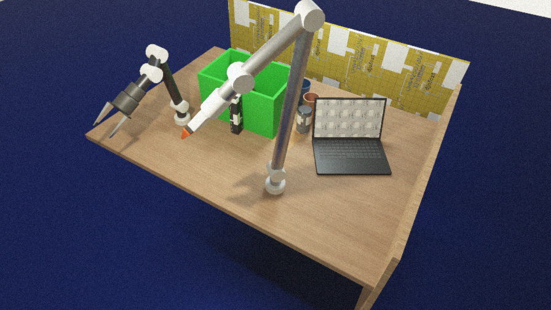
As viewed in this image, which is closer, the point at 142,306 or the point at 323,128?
the point at 323,128

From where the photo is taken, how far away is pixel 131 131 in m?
1.55

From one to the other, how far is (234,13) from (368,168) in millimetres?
1313

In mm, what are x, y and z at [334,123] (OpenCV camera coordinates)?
(261, -136, 1506)

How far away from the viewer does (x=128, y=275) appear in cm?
192.4

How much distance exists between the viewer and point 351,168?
4.642 feet

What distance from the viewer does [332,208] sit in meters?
1.29

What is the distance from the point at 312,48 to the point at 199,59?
65.4 cm

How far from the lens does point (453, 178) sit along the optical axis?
2.51 metres

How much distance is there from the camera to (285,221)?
1.24 meters

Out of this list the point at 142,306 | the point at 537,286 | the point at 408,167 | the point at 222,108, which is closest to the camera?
the point at 222,108

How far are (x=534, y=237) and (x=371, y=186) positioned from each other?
1.55 metres

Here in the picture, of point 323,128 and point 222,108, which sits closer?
point 222,108

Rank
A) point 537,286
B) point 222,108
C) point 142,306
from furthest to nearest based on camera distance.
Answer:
point 537,286 > point 142,306 > point 222,108

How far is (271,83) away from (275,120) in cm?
26.9

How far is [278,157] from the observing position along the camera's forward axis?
1202 millimetres

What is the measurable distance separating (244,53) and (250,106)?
0.32 m

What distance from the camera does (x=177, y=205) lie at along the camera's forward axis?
2266mm

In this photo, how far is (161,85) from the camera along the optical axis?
180.0cm

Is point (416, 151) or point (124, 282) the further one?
point (124, 282)

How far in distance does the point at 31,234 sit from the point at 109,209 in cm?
44.9

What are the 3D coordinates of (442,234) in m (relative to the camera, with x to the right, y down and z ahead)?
(1.057, 0.504, 2.171)

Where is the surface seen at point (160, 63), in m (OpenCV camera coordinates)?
(-0.436, -0.347, 1.295)
